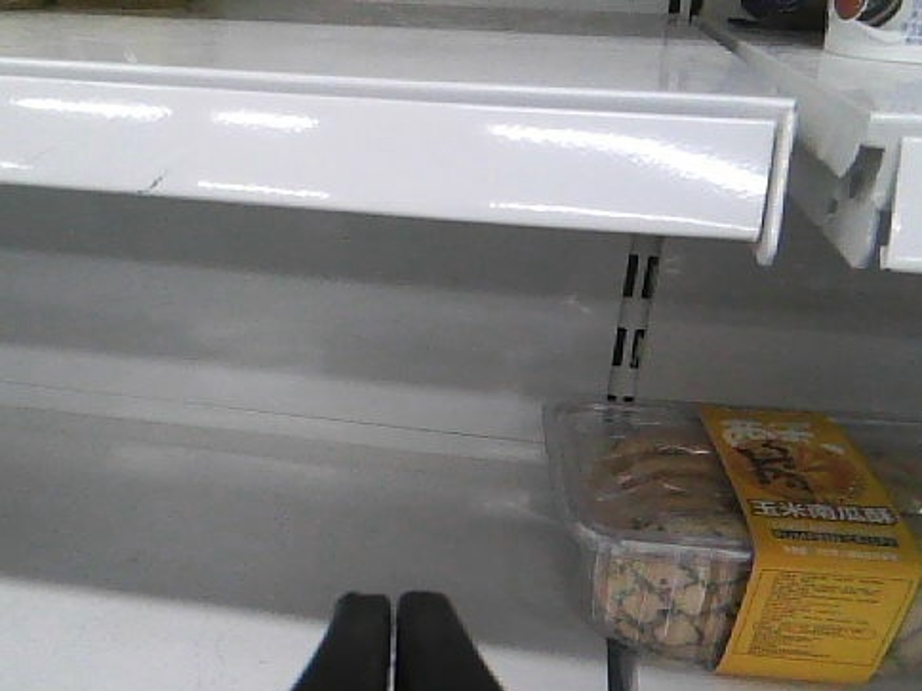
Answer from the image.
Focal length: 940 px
The forward offset of the yellow label from the gripper's fingertips along the tool axis is 26 cm.
The TCP must translate sideways to align with the yellow label, by 20 cm to the right.
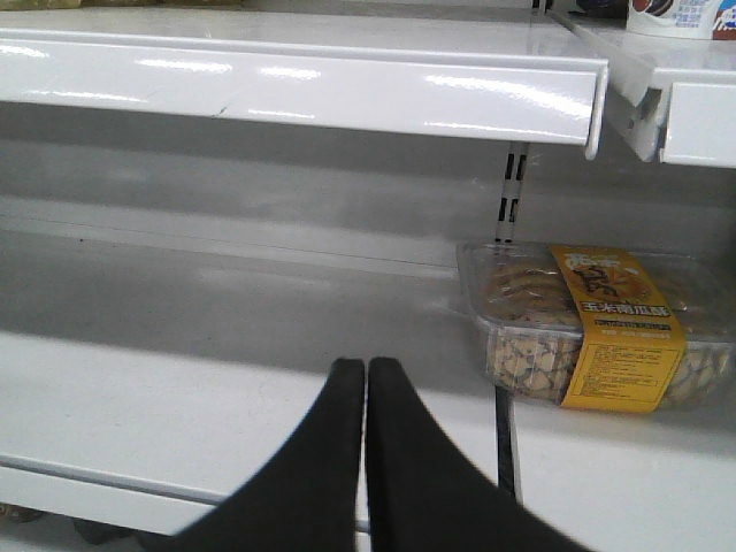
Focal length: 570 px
The forward offset of the yellow label from the gripper's fingertips along the tool axis is 26 cm.
The TCP must translate sideways to align with the yellow label, by 20 cm to the right.
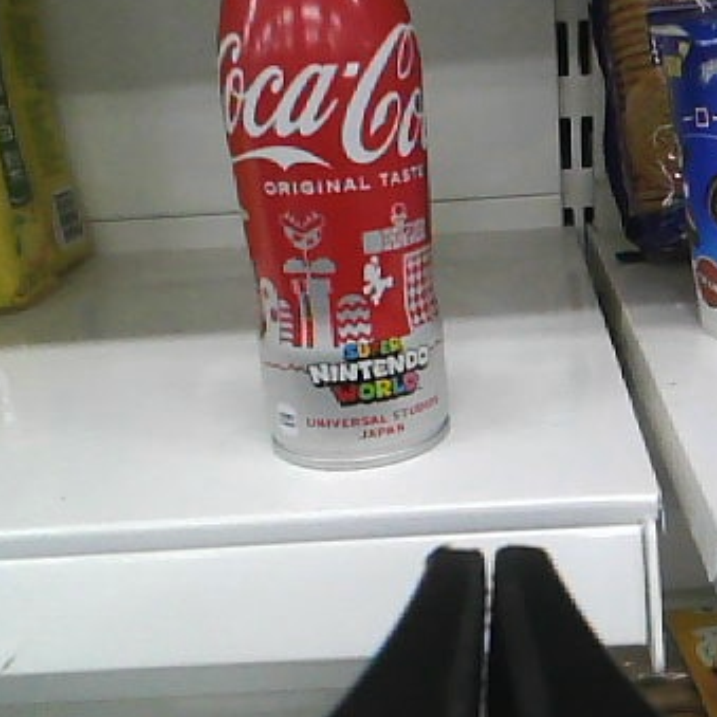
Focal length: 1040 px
The forward offset of the coke from the gripper's fingertips along the tool axis is 16 cm.
The TCP must translate sideways to align with the coke, by 4 cm to the left.
